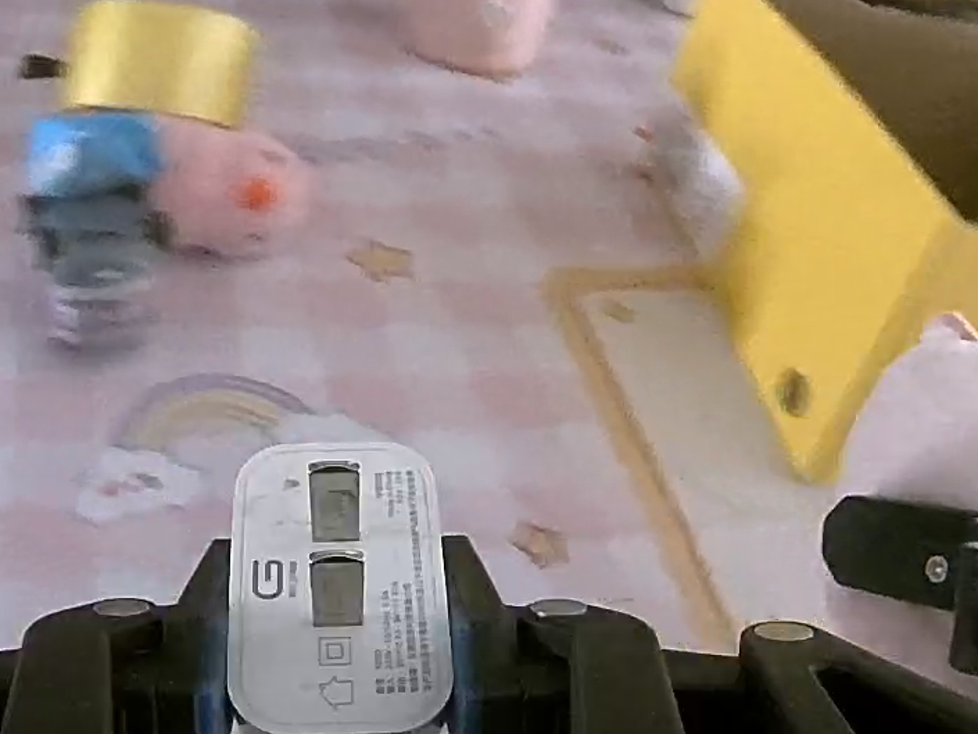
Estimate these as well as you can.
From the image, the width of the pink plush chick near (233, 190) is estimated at 5.7 cm.
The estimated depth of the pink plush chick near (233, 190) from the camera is 37.0 cm.
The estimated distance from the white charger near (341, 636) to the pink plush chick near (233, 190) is 27.3 cm.
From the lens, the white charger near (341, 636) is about 11.3 cm away.
